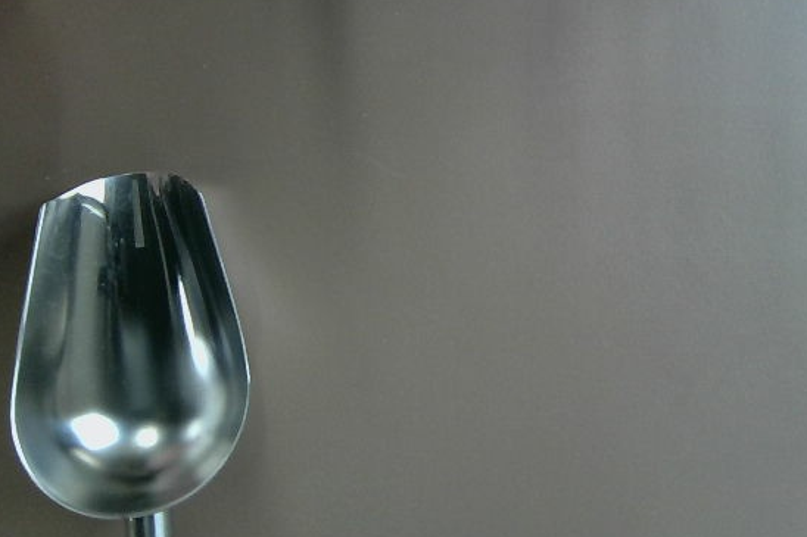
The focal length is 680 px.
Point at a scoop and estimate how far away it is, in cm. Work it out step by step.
Position in the image: (130, 396)
Edges: (116, 516), (155, 173)
Span in pixels = sqrt((155 - 116)^2 + (516 - 173)^2) = 345 px
Actual span ≈ 14.8 cm
Depth = focal length * actual span / span in pixels = 680 * 14.8 / 345 = 29.2 cm
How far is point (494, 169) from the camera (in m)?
0.350
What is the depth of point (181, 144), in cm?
32.8
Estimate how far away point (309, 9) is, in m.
0.336
